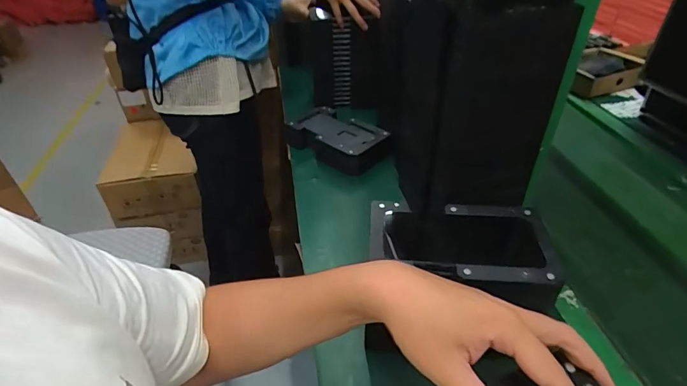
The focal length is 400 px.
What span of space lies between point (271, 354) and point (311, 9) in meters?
0.84

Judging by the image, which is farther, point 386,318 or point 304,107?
point 304,107

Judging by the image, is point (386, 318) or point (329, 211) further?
point (329, 211)

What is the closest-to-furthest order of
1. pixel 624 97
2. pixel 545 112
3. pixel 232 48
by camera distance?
pixel 545 112, pixel 232 48, pixel 624 97

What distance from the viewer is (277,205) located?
4.647 ft

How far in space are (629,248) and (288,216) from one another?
3.397 feet

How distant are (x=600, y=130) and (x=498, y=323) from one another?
0.88 m

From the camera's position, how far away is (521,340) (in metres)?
0.26

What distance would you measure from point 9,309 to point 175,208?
4.098ft

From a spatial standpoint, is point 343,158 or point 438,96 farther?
point 343,158

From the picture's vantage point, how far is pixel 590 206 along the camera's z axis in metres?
0.75

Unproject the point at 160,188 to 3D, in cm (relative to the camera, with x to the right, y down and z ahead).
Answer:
(-59.8, -1.6, 131.2)

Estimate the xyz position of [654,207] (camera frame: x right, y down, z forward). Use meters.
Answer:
(0.546, 0.025, 0.704)

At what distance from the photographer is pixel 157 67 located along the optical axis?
2.520ft

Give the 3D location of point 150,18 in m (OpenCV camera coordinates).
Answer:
(-0.363, -0.327, 0.751)

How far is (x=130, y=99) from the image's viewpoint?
1.48m

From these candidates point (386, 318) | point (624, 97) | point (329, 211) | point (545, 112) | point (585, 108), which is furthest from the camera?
point (624, 97)

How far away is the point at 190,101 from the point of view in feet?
2.64

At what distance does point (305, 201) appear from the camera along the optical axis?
730 mm

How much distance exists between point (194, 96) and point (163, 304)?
56.6 centimetres

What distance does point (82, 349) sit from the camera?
222mm

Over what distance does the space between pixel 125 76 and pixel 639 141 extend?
1.22 meters

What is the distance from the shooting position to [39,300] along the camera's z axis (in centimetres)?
21.4
